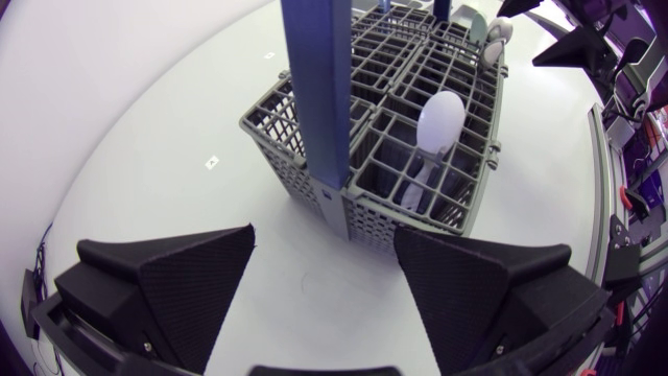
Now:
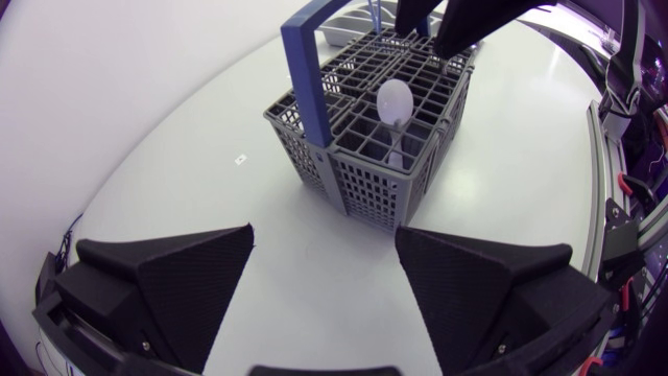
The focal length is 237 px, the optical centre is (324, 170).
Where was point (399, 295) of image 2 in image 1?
[408, 328]
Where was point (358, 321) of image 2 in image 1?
[365, 357]
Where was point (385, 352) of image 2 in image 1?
out of view
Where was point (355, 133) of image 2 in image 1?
[382, 165]
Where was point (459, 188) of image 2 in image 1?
hidden
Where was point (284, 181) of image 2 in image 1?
[267, 194]
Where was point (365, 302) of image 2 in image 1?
[372, 338]
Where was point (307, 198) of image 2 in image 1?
[297, 217]
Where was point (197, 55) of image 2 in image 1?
[164, 35]
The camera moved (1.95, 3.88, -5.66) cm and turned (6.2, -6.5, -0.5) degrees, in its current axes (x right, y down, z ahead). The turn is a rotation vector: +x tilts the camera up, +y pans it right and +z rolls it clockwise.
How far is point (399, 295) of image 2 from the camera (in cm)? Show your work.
Same point in image 1: (408, 328)
Lens distortion: too large to triangulate
Depth by eye ≈ 20.0 cm
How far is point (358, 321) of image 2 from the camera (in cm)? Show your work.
Same point in image 1: (365, 357)
Lens distortion: too large to triangulate
Depth by eye ≈ 19.4 cm
